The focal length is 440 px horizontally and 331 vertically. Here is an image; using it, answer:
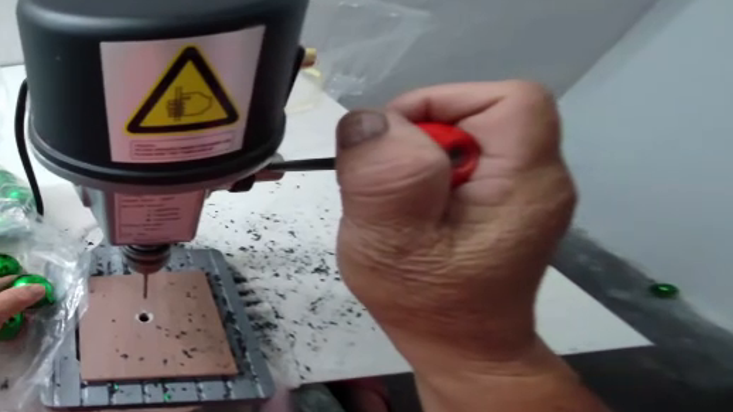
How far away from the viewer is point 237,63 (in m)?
0.115

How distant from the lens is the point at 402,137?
0.495 ft

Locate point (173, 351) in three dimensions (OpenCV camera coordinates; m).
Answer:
(-0.118, 0.143, 0.314)

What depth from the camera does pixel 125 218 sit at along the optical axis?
178 mm

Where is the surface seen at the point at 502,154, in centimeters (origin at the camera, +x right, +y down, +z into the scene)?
(3.2, -1.9, 16.5)

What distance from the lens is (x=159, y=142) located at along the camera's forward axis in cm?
11.9

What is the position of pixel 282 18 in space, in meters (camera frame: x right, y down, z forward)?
(-0.018, -0.066, 0.129)

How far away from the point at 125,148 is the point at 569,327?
456 millimetres

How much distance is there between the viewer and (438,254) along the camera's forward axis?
0.533 feet

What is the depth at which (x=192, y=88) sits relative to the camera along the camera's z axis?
4.34 inches

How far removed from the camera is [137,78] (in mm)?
102

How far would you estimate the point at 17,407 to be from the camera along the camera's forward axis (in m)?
0.237

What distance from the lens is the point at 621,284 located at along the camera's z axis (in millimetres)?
1667
